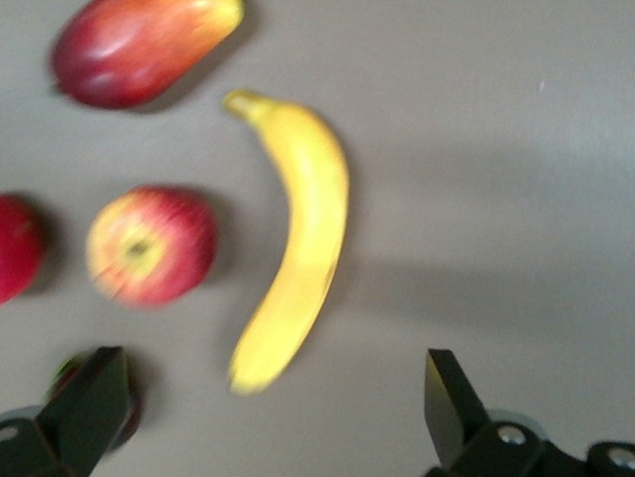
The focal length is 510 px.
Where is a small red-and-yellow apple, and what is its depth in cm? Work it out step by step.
Location: (152, 237)
Endpoints: (87, 245), (215, 245)
Size in pixels = 215 − 87 = 128 px
Physical size ≈ 7.2 cm
Depth = focal length × physical size ÷ size in pixels = 510 × 7.2 ÷ 128 = 28.7 cm
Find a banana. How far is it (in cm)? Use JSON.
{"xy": [305, 151], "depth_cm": 29.9}
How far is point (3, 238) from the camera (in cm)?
30.2
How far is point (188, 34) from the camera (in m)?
0.289
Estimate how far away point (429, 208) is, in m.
0.334
